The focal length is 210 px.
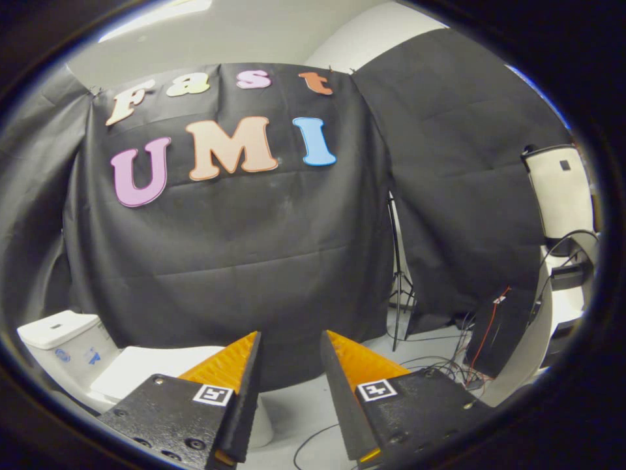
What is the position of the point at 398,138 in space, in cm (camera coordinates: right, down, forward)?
(43.4, -55.0, 87.8)

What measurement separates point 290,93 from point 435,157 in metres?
0.744

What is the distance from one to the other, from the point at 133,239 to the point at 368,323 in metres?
1.162

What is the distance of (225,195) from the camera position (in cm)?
68.3

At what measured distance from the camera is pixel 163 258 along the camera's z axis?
59.4cm

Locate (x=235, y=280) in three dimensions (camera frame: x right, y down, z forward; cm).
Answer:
(-26.9, 18.1, 68.1)

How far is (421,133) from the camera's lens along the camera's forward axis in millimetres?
771

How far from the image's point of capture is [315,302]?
0.779 meters

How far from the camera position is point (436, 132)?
711mm

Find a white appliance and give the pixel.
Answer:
(563, 189)

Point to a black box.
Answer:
[500, 329]

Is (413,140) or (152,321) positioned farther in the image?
(413,140)

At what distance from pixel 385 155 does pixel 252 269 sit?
2.884 ft

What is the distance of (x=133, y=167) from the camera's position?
54.8 cm

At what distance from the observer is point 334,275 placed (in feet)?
2.661

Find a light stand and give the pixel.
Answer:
[398, 274]

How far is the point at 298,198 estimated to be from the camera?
78.7 centimetres

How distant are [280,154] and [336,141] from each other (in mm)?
276

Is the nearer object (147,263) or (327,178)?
(147,263)
